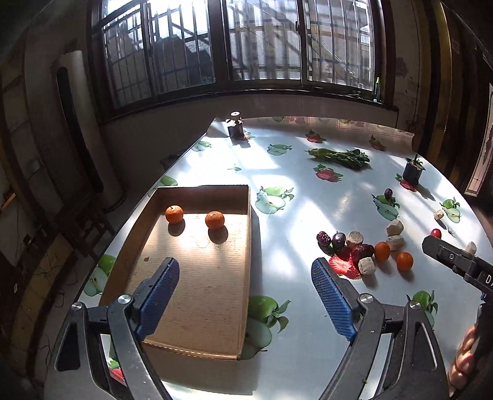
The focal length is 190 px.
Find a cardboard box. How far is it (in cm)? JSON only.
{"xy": [202, 321], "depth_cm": 20.6}
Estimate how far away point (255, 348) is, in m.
0.178
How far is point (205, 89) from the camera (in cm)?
128.4
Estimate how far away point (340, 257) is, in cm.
26.5
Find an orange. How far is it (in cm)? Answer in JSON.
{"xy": [214, 220], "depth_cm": 31.4}
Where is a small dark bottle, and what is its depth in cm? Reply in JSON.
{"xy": [235, 124], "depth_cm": 65.2}
